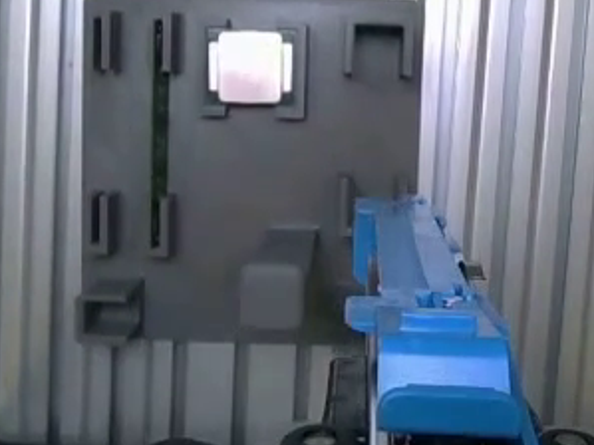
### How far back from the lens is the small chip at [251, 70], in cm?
46.0 cm.

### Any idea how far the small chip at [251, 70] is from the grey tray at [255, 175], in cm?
6.4 cm.

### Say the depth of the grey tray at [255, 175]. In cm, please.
48.1 cm.

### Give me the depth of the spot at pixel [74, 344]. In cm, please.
50.9 cm.

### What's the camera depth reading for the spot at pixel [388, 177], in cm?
47.6 cm.

